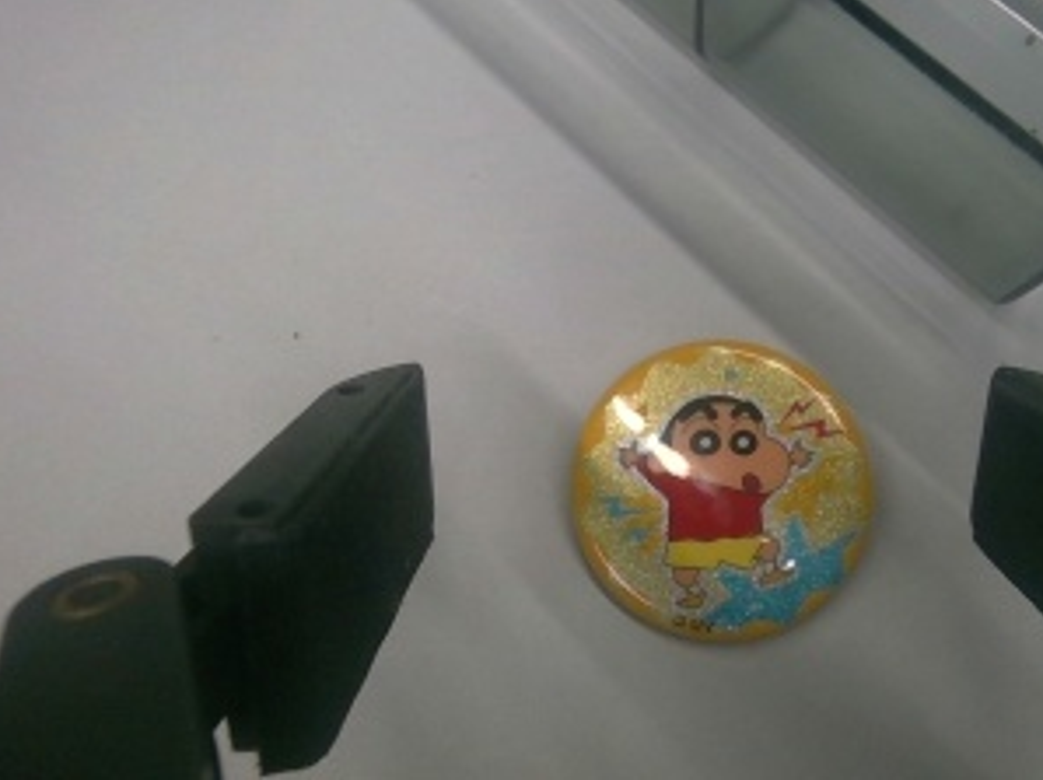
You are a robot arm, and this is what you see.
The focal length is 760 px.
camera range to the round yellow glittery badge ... 10.9 cm
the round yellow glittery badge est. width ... 4.2 cm
